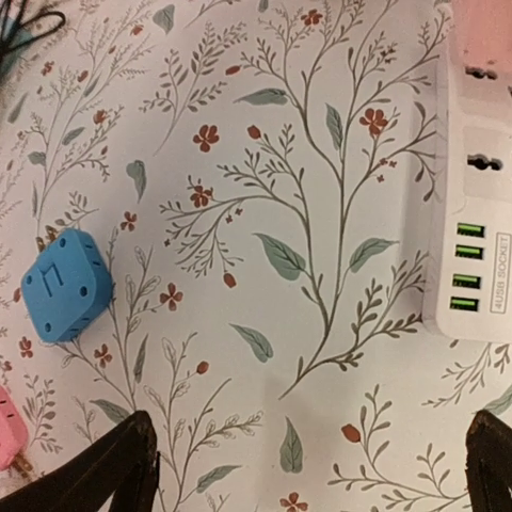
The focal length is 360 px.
> Once the picture is rotated 180 degrees, which would have the smaller top-origin y pixel value, the pink socket cube at (490, 26) or the blue plug at (68, 282)?
the blue plug
> If the blue plug at (68, 282) slid a bit leftward in the camera's view, would the room between it and the gripper become smaller or larger?
larger
> If a plan requires the blue plug at (68, 282) to be right of the gripper in the camera view, is that requirement met?
no
> If you slide a card upward over the picture from the bottom, which of the pink socket cube at (490, 26) or the blue plug at (68, 282) disappears later?
the pink socket cube
